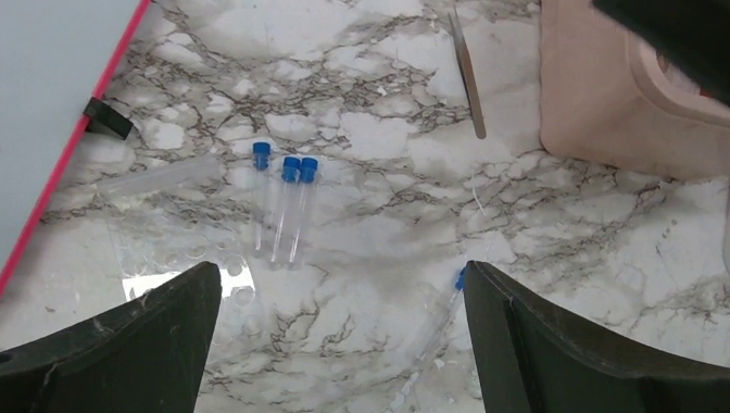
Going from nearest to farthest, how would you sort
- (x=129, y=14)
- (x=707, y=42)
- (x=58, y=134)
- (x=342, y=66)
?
(x=707, y=42) < (x=58, y=134) < (x=129, y=14) < (x=342, y=66)

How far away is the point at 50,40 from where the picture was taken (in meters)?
0.29

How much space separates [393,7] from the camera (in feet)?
1.37

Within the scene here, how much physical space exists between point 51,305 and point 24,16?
0.18 metres

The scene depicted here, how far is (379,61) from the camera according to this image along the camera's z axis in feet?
1.32

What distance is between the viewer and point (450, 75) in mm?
415

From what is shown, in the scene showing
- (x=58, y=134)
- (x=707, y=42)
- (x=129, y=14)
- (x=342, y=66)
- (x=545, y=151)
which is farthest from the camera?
(x=545, y=151)

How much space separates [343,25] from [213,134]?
147 millimetres

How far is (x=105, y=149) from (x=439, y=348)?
0.928 ft

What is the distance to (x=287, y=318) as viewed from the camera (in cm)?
33.4

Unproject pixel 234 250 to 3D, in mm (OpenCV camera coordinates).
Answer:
(-94, 32, 337)

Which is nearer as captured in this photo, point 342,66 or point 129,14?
point 129,14

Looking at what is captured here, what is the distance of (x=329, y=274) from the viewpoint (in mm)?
348

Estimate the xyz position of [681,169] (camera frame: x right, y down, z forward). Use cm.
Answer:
(27.5, -3.2, 40.4)

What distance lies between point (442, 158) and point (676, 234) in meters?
0.23

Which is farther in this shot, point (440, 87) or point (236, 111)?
point (440, 87)

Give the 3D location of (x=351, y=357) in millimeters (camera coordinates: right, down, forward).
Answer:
(-10, 108, 337)

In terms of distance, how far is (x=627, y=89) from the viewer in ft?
0.97

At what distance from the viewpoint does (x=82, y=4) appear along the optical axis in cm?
30.4

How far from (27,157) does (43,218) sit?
0.158 feet

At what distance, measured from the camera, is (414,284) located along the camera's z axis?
36.1 centimetres

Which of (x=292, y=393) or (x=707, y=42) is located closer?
(x=707, y=42)

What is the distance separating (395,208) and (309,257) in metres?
0.08
